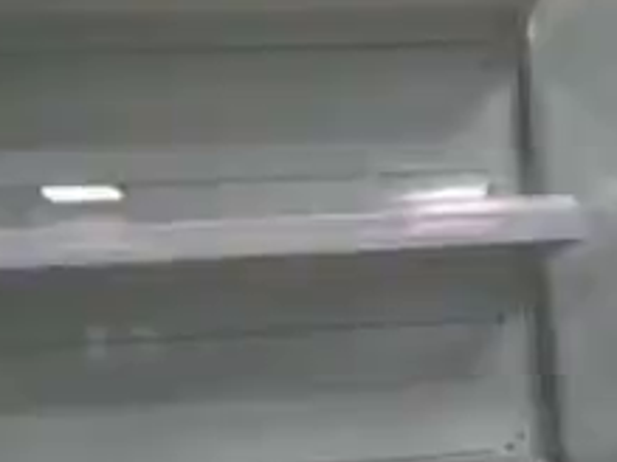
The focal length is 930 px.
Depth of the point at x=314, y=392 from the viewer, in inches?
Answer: The depth is 54.5 inches.
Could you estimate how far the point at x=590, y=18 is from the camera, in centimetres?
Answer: Roughly 110.0 centimetres.
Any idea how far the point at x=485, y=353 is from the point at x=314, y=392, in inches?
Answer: About 10.4 inches.
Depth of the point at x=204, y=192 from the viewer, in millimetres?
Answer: Approximately 1436 millimetres.
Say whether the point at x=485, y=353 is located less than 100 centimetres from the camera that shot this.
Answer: no
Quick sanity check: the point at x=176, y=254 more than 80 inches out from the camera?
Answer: no
